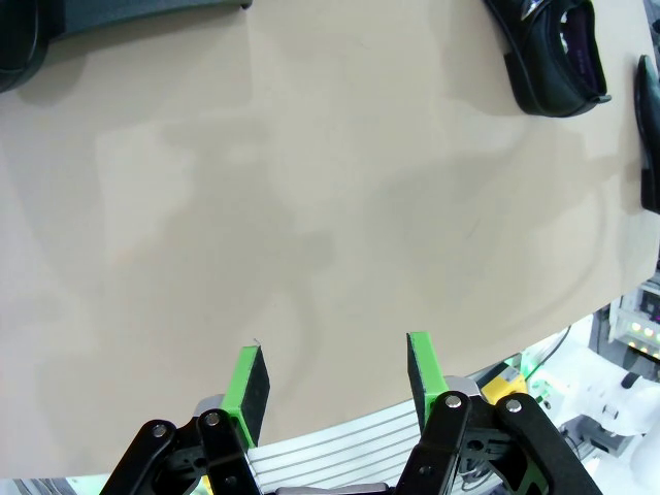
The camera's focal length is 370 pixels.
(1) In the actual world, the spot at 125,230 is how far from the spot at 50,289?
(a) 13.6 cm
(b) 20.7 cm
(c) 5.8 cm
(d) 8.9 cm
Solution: d
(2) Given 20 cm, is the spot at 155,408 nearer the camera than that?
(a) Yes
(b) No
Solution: b
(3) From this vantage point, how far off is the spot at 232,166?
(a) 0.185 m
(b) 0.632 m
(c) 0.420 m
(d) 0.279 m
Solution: d
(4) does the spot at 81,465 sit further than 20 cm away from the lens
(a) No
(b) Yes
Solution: b
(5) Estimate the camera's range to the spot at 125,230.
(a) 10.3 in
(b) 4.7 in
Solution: a
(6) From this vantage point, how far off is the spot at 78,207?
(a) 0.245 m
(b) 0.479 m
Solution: a
